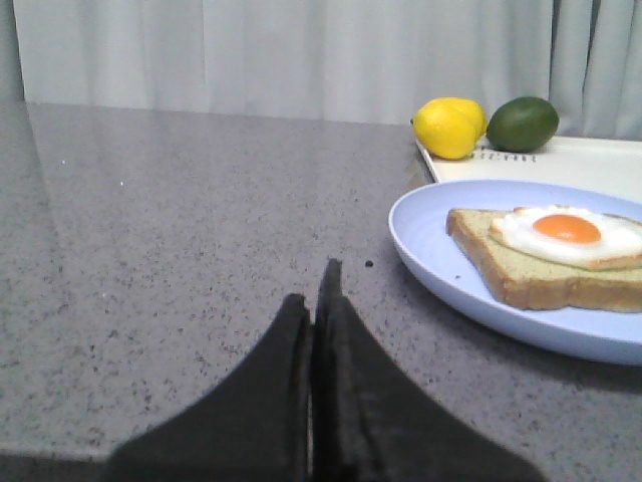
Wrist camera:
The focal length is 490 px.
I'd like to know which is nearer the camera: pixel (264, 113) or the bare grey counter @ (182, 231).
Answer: bare grey counter @ (182, 231)
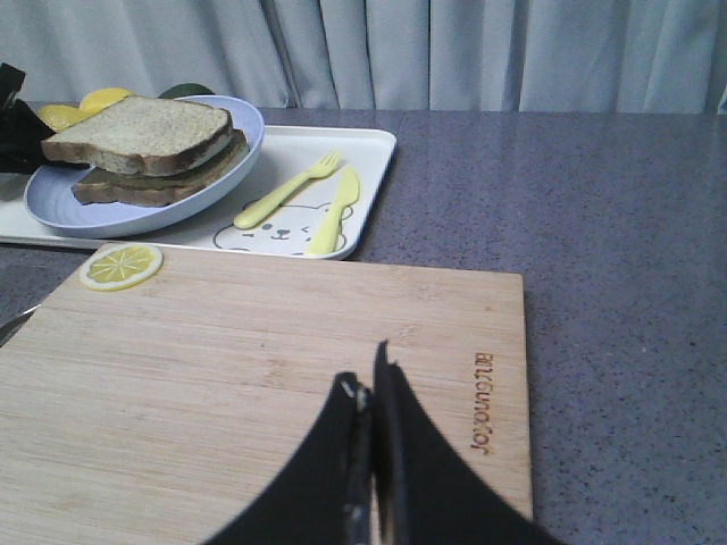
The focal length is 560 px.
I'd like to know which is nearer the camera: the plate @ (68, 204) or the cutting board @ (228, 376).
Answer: cutting board
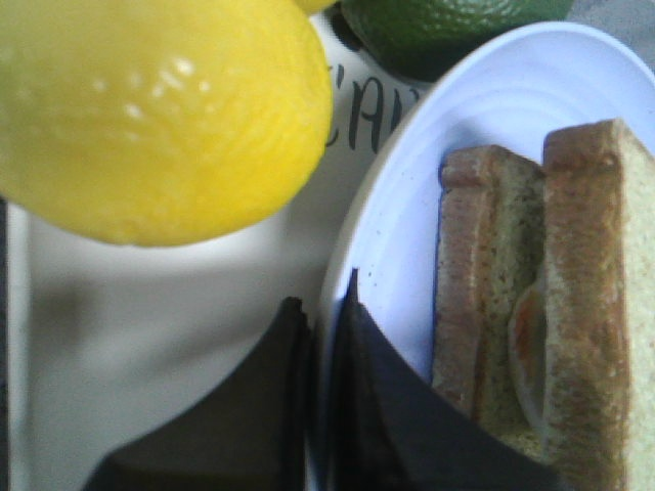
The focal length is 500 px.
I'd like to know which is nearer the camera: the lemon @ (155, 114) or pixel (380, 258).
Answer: lemon @ (155, 114)
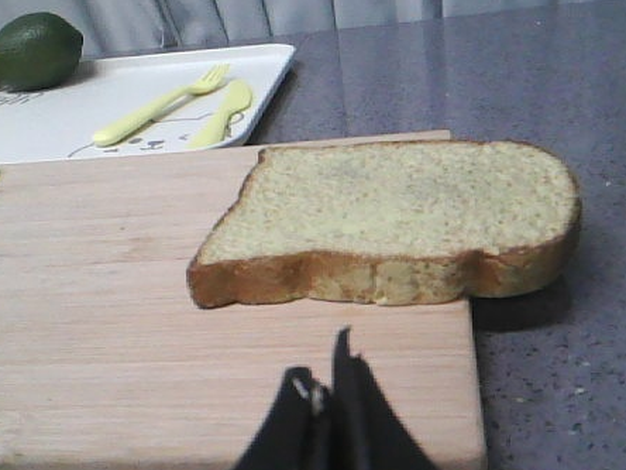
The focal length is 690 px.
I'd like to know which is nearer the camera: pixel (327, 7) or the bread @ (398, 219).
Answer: bread @ (398, 219)
